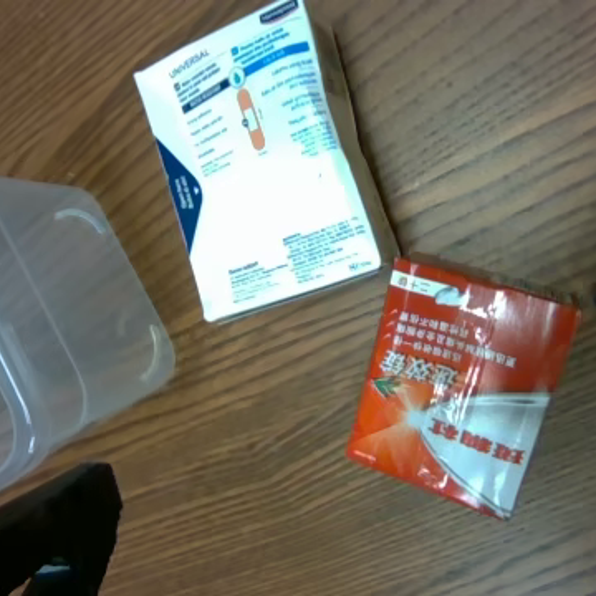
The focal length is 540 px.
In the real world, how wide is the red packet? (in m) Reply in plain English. The real width of the red packet is roughly 0.067 meters.
